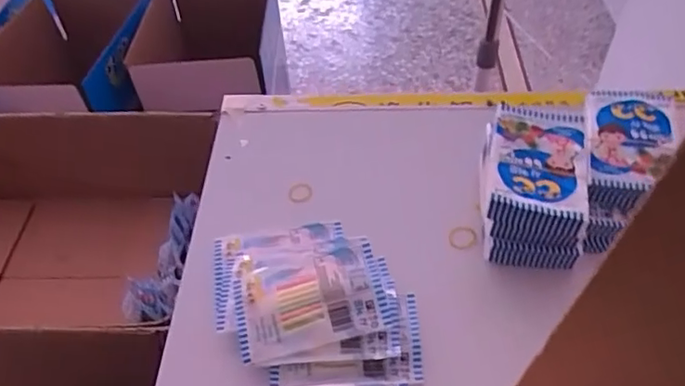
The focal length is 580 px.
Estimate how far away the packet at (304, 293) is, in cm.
40.7
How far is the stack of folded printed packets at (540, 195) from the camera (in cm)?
44.6
